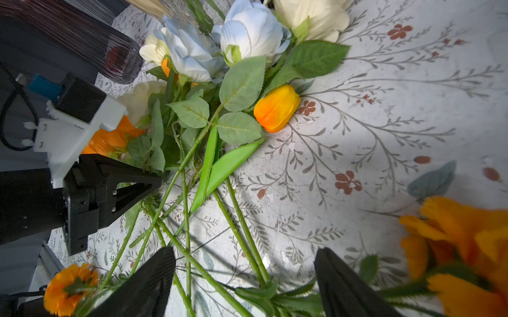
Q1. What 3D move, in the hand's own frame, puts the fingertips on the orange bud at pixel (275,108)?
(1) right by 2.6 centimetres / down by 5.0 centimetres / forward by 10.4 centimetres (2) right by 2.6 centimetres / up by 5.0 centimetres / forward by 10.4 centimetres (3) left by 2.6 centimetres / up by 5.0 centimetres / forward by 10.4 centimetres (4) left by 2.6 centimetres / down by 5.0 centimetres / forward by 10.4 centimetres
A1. (2) right by 2.6 centimetres / up by 5.0 centimetres / forward by 10.4 centimetres

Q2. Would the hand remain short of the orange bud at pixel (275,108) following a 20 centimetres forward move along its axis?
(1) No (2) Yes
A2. (1) No

